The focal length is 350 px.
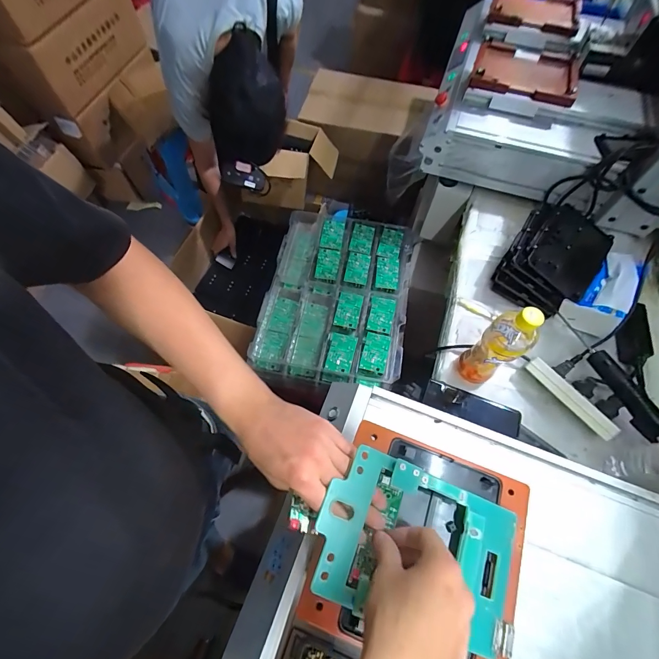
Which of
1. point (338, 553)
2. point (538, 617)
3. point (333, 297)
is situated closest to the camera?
point (338, 553)

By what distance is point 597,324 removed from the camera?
66.8cm

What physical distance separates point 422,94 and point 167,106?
112.3 centimetres

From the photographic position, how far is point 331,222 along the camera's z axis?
3.310 feet

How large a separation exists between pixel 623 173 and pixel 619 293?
26.9 cm

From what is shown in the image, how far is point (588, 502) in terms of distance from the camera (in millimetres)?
445

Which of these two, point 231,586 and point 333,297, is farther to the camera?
point 231,586

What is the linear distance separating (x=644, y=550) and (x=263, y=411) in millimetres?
493

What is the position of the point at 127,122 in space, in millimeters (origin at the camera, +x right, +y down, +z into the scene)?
(-852, -873, 1462)

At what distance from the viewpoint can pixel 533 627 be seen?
37.0cm

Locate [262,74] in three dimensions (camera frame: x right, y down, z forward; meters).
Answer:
(-0.138, -0.522, 0.710)

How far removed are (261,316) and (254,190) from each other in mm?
317

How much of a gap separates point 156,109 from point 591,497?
1799mm

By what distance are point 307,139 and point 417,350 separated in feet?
3.001

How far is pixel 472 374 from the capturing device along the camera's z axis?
621 mm

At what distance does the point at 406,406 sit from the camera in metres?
0.485

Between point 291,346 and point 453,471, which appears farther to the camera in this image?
point 291,346

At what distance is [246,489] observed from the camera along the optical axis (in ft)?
4.118

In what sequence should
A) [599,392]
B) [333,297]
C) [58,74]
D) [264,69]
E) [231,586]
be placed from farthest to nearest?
[58,74]
[231,586]
[333,297]
[264,69]
[599,392]

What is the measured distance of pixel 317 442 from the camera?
34.7cm

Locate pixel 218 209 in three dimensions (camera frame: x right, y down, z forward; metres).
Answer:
(-0.393, -0.425, 1.228)

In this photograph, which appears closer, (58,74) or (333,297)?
(333,297)

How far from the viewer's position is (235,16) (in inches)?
28.91
